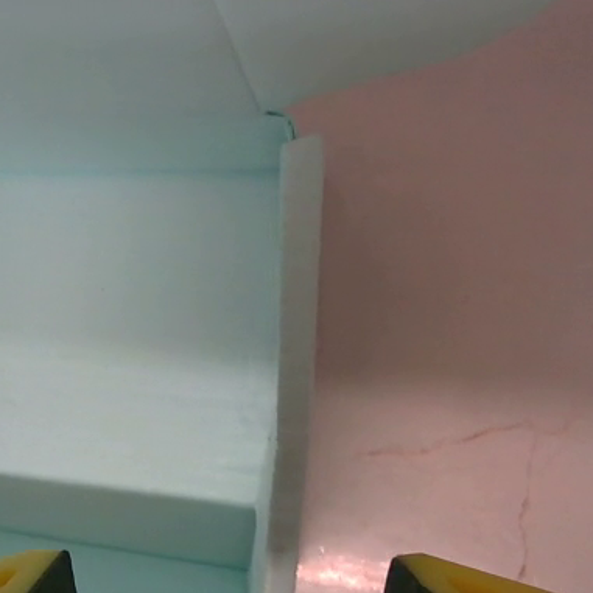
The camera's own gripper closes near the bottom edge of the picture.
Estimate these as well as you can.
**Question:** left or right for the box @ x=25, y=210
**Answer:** left

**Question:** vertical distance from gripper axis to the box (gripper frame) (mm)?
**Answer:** up by 37

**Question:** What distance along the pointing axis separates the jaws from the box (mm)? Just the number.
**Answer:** 87

